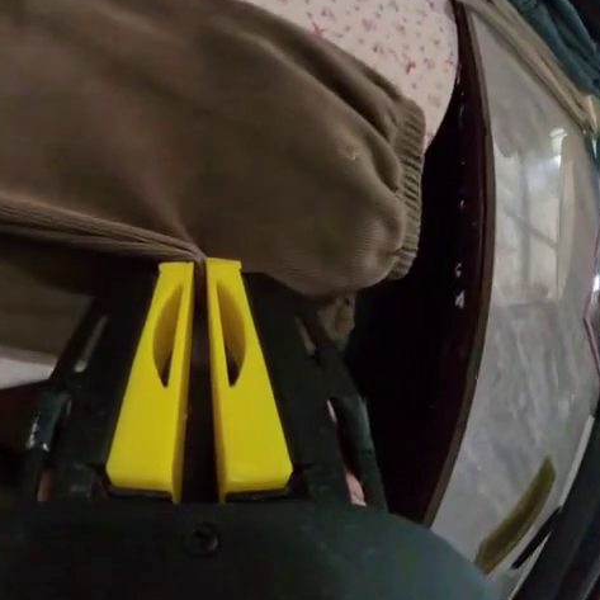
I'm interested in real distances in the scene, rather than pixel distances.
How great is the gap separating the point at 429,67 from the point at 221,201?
0.30m

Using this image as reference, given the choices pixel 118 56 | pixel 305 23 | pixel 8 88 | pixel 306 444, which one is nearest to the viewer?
pixel 306 444

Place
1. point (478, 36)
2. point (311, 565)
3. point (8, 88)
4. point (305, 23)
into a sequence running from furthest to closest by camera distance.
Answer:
1. point (478, 36)
2. point (305, 23)
3. point (8, 88)
4. point (311, 565)

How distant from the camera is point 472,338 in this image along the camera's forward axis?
27.3 cm

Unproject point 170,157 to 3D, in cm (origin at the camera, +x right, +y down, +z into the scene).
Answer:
(-6.7, -7.7, 17.2)

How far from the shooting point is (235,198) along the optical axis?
0.18 m

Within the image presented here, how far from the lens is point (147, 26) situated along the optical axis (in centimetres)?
17.3

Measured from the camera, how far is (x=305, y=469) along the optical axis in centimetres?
6.6

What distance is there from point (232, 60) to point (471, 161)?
24.5 centimetres

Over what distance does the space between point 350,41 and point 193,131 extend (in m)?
0.21

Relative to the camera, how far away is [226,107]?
18.4cm

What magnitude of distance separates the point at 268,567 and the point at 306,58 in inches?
10.23

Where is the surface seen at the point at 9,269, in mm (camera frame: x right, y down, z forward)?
(-142, -13, 135)

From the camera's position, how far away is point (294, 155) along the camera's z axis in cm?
19.2

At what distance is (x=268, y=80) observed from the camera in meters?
0.19

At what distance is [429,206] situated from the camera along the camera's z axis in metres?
0.33

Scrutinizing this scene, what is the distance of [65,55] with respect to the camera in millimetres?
146

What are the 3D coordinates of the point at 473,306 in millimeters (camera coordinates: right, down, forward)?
(142, 7, 280)

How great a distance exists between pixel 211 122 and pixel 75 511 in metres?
0.20

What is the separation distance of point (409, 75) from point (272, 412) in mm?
353

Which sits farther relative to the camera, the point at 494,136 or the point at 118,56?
the point at 494,136

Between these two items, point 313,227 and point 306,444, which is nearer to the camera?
point 306,444
